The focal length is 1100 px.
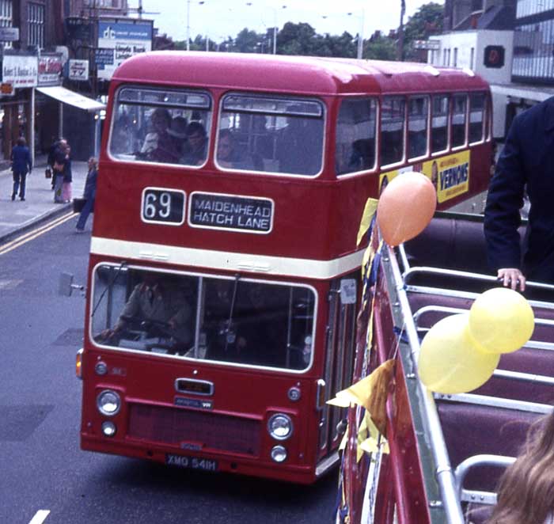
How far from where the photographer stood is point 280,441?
366 inches

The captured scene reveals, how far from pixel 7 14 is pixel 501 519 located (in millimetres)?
43584

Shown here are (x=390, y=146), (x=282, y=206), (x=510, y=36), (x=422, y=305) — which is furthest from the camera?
(x=510, y=36)

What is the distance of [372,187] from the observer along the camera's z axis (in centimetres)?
1012

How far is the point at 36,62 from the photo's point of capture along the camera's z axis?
44344 millimetres

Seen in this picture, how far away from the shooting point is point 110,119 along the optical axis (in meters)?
9.66

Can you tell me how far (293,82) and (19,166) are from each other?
24679mm

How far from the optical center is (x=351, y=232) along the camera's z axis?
9516mm

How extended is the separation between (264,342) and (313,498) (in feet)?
5.58

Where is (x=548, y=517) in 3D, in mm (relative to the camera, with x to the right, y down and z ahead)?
(559, 525, 2254)

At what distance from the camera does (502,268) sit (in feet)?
16.1

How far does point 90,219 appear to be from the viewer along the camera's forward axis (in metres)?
32.1

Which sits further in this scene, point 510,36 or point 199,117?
point 510,36

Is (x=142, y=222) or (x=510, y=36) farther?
(x=510, y=36)

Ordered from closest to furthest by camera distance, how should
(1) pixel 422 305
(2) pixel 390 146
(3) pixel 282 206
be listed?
(1) pixel 422 305 → (3) pixel 282 206 → (2) pixel 390 146

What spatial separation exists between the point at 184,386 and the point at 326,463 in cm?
142

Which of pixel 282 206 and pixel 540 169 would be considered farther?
pixel 282 206

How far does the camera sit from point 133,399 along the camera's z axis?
9625 millimetres

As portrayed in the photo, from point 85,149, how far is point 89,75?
464 cm

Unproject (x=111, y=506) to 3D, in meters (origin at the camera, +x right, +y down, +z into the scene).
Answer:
(-1.45, 2.15, 9.63)

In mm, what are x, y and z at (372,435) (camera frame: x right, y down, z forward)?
(332, 605, 3816)

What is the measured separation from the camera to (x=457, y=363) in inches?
104

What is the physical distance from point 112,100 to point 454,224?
3.51 m
